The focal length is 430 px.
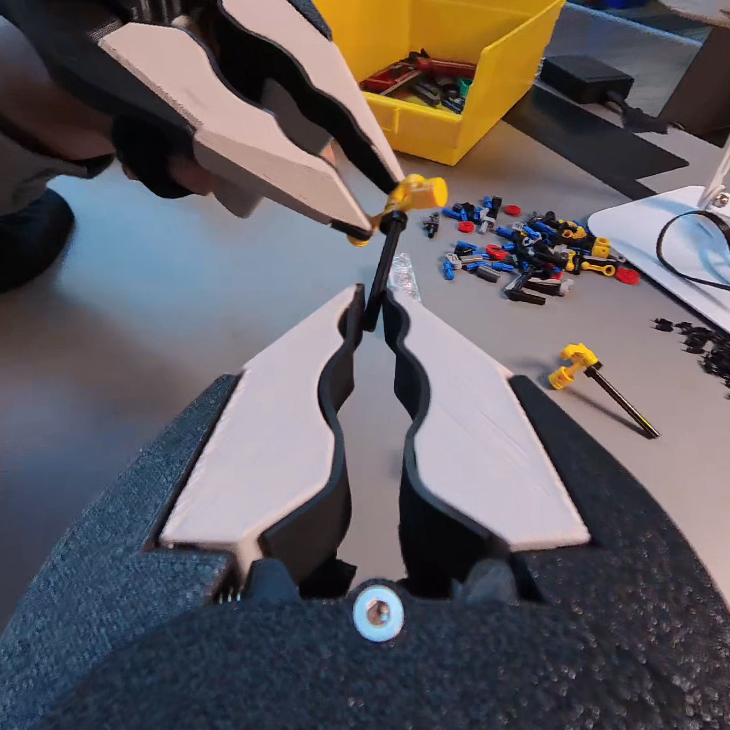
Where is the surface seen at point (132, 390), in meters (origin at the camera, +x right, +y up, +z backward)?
(-0.127, -0.012, -0.243)

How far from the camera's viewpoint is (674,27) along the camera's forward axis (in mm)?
3310

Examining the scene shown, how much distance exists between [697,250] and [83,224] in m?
0.477

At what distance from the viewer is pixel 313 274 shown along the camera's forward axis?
30.5cm

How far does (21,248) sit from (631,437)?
0.394 metres

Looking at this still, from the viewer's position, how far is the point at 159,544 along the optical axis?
0.066 metres

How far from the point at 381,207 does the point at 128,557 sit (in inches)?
13.18

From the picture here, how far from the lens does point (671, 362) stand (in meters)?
0.257

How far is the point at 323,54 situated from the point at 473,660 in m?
0.183

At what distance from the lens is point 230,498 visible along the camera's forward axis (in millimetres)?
72

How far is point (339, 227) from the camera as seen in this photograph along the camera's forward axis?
152 mm

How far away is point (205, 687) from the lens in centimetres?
4.9

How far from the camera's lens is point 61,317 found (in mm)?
277

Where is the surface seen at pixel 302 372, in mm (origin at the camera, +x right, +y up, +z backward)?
(-14, -1, -98)

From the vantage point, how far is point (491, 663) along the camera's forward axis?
5.0cm

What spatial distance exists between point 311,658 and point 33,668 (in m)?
0.033

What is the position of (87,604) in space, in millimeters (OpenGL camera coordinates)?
(-36, -31, -60)

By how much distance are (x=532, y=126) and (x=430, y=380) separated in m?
0.499
